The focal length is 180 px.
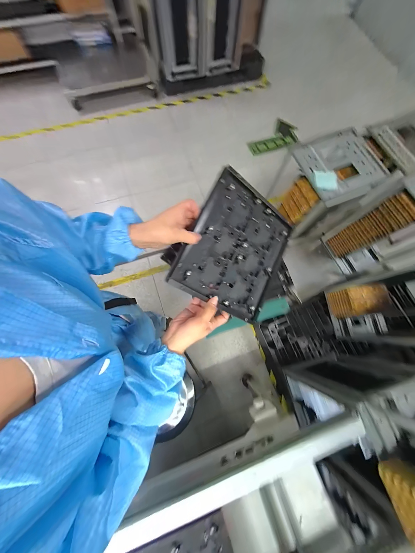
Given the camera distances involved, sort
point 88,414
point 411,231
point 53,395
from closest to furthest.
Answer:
point 53,395
point 88,414
point 411,231

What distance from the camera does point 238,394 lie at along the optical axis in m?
1.144

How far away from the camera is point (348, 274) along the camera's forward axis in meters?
1.162

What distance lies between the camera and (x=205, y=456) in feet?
1.976

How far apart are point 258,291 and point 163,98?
2117mm

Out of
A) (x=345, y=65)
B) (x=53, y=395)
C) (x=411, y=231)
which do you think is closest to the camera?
(x=53, y=395)

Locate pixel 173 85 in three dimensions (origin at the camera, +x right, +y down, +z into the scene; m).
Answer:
(-0.297, -1.663, 1.602)

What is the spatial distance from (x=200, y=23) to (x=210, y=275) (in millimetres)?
1990

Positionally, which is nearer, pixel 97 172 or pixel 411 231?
pixel 411 231

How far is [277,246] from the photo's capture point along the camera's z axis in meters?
0.455

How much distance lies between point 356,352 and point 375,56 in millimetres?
2169

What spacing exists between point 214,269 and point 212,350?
39.98 inches

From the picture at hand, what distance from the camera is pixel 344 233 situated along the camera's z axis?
43.05 inches

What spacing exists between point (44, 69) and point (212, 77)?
136.9 cm

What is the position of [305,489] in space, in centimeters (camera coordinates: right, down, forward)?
(30.4, 66.0, 57.1)

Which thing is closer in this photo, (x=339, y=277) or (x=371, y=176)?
(x=371, y=176)

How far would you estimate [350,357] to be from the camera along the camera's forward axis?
0.966 meters

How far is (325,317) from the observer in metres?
1.174

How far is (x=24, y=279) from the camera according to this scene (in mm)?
184

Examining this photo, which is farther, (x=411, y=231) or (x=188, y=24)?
(x=188, y=24)

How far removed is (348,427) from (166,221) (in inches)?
28.20

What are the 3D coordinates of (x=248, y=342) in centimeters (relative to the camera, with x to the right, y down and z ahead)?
(28.4, 46.0, 129.0)

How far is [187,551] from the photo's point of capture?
1.446ft
